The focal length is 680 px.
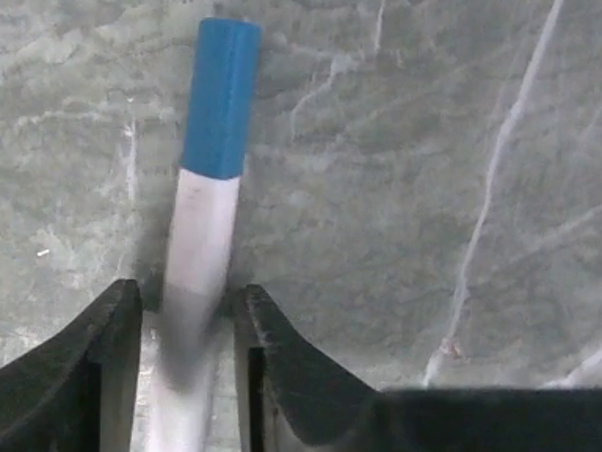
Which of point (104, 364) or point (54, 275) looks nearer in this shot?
point (104, 364)

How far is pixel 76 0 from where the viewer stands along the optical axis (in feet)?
0.440

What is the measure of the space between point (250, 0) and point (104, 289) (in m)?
0.070

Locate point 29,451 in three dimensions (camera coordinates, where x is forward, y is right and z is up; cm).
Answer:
(6.3, -2.6, -2.2)

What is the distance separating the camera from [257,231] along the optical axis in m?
0.148

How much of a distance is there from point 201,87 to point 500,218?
0.069 metres

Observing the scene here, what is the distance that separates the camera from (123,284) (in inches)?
5.71

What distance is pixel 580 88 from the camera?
0.143m

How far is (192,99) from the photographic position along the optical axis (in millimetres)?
136

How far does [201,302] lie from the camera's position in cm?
14.7

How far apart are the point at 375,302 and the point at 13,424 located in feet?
0.313

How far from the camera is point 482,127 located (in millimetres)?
144

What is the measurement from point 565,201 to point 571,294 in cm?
2.1

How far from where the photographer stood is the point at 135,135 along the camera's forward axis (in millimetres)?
142

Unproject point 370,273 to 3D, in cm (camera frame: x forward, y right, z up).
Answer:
(15.2, 1.5, -1.0)

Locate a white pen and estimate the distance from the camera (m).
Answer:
(201,220), 0.141 m

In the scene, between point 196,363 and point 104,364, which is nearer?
point 104,364
